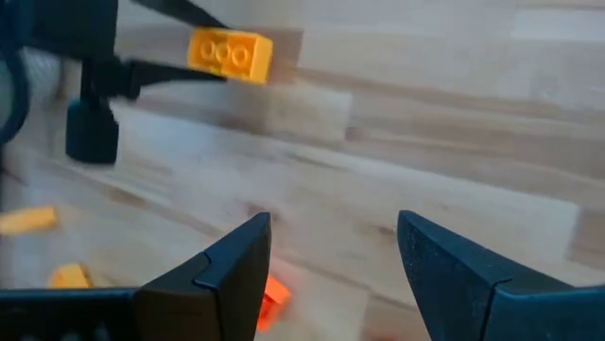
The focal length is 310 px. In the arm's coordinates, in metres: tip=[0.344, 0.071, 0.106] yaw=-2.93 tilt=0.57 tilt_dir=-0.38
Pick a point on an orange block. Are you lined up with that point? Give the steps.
Orange block: at (278, 295)
Where the gripper would land: (401, 191)
Gap right in the image: about -0.088 m
Gap up in the image: about -0.084 m
Image right, in the arm's axes = (cos(yaw), sin(yaw)) = (cos(-2.93), sin(-2.93)) = (-0.978, -0.210)
Image up, in the arm's axes = (-sin(yaw), cos(yaw)) = (0.210, -0.978)
Move = gap right * image right + gap up * image up = -0.088 * (-0.978, -0.210) + (-0.084) * (0.210, -0.978) = (0.068, 0.101) m
Goal = tip + move = (0.344, 0.071) + (0.068, 0.101) = (0.412, 0.172) m
Distance to move = sqrt(0.068^2 + 0.101^2) = 0.122 m
Lined up (within 0.02 m)? 0.122 >= 0.02, so no
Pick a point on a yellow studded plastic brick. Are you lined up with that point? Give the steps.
Yellow studded plastic brick: at (230, 53)
Where the gripper would land: (401, 191)
Gap right in the image: about -0.113 m
Gap up in the image: about 0.097 m
Image right, in the arm's axes = (cos(yaw), sin(yaw)) = (cos(-2.93), sin(-2.93)) = (-0.978, -0.210)
Image up, in the arm's axes = (-sin(yaw), cos(yaw)) = (0.210, -0.978)
Move = gap right * image right + gap up * image up = -0.113 * (-0.978, -0.210) + 0.097 * (0.210, -0.978) = (0.131, -0.071) m
Goal = tip + move = (0.344, 0.071) + (0.131, -0.071) = (0.475, 0.000) m
Distance to move = sqrt(0.131^2 + (-0.071)^2) = 0.149 m
Lined up (within 0.02 m)? 0.149 >= 0.02, so no
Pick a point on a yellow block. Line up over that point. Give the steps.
Yellow block: at (28, 221)
Where the gripper would land: (401, 191)
Gap right in the image: about -0.417 m
Gap up in the image: about -0.054 m
Image right, in the arm's axes = (cos(yaw), sin(yaw)) = (cos(-2.93), sin(-2.93)) = (-0.978, -0.210)
Image up, in the arm's axes = (-sin(yaw), cos(yaw)) = (0.210, -0.978)
Move = gap right * image right + gap up * image up = -0.417 * (-0.978, -0.210) + (-0.054) * (0.210, -0.978) = (0.396, 0.140) m
Goal = tip + move = (0.344, 0.071) + (0.396, 0.140) = (0.740, 0.211) m
Distance to move = sqrt(0.396^2 + 0.140^2) = 0.420 m
Lined up already (within 0.02 m)? 0.420 >= 0.02, so no
